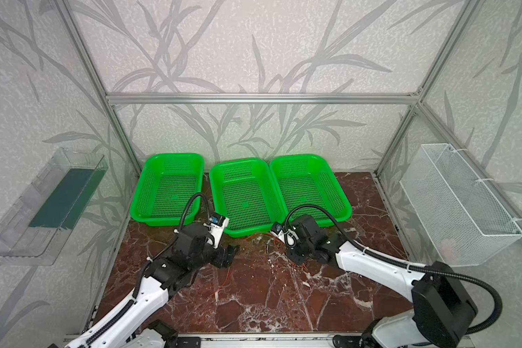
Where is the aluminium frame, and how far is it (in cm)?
(418, 98), 95.6 cm
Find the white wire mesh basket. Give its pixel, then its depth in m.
(461, 229), 0.781 m
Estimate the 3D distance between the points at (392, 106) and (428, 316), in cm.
85.1
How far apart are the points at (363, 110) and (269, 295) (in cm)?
82.1
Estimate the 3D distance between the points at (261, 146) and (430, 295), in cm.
87.7
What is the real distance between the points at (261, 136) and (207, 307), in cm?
72.6
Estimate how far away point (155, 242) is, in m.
0.999
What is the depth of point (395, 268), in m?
0.498
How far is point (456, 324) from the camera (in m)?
0.434
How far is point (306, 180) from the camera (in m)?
1.195
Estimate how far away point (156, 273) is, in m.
0.548
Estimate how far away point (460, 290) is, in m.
0.456
